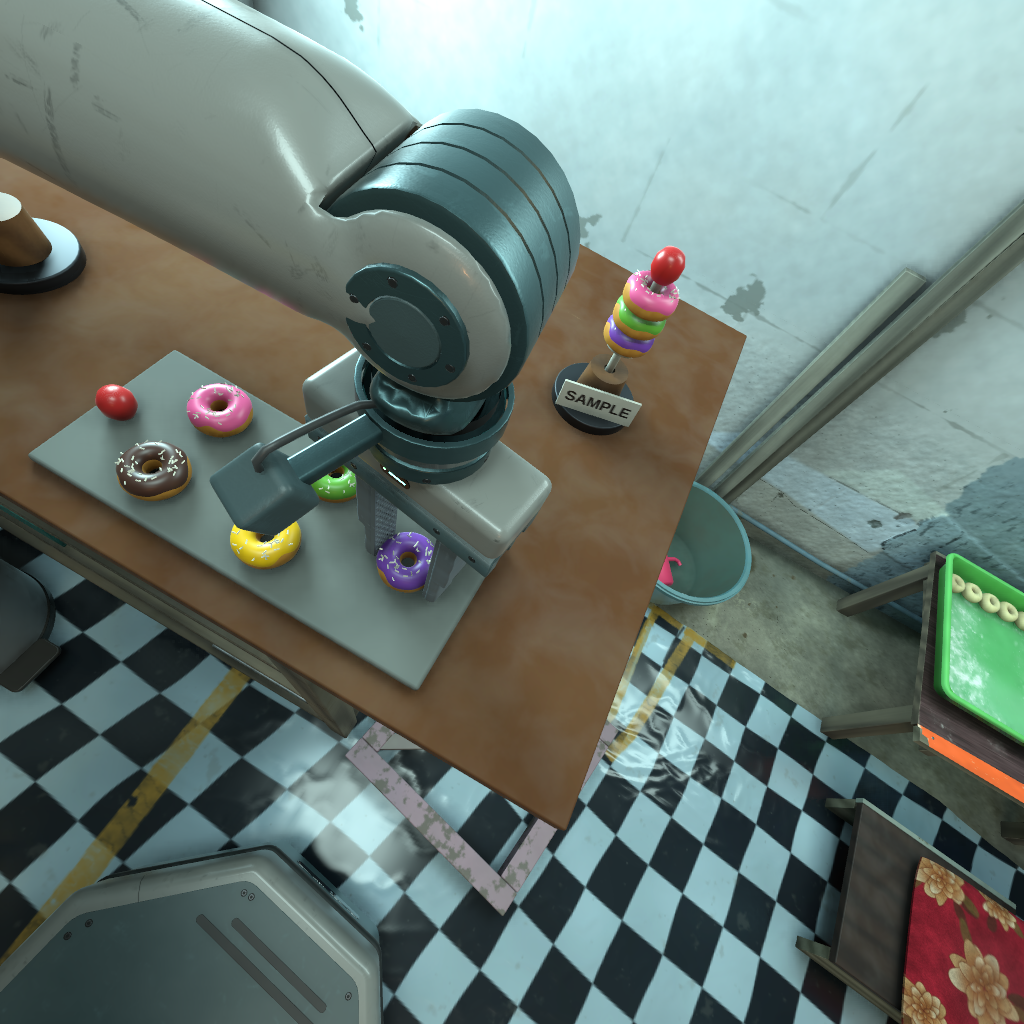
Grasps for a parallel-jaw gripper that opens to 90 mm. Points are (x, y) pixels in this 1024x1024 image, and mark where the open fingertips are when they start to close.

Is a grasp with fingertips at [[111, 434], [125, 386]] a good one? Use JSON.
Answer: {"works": true}

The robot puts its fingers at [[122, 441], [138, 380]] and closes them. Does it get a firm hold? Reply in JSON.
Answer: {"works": true}

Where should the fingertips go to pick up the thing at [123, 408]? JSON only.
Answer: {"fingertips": [[88, 421], [152, 398]]}

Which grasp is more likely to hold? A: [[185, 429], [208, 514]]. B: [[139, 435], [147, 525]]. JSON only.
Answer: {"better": "B", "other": "slips"}

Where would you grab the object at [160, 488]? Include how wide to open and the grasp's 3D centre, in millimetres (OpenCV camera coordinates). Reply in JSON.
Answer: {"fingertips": [[109, 499], [203, 456]], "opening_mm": 68, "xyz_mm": [-269, -27, 382]}

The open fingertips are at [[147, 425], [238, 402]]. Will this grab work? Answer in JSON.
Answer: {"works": false, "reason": "finger_hits_object"}

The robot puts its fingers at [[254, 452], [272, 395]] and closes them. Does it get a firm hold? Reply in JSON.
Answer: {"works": false, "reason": "slips"}

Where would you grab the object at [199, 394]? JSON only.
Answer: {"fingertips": [[177, 427], [265, 405]]}

